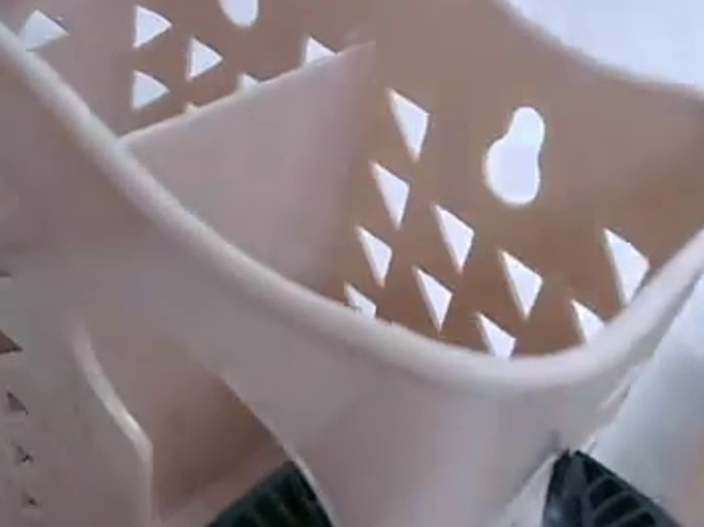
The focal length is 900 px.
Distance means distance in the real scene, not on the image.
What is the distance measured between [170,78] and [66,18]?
0.027 m

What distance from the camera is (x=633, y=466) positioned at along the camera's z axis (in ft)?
0.944

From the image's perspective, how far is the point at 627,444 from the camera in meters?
0.292

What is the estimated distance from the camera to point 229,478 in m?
0.256

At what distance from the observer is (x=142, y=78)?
0.238 metres

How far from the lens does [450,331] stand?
0.226 metres

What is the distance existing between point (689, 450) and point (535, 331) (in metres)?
0.119

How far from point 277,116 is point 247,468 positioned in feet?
0.348

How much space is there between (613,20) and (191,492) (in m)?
0.276

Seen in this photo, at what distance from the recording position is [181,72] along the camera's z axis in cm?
23.8

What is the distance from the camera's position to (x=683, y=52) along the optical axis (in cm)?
39.0

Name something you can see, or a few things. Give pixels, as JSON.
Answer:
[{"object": "wall", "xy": [402, 360]}]

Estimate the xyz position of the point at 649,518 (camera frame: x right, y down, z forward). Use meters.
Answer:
(0.036, 0.031, 0.107)

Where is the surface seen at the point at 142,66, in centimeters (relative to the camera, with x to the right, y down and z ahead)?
(-5.2, -4.9, 23.8)

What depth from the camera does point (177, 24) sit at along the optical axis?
23.3 centimetres
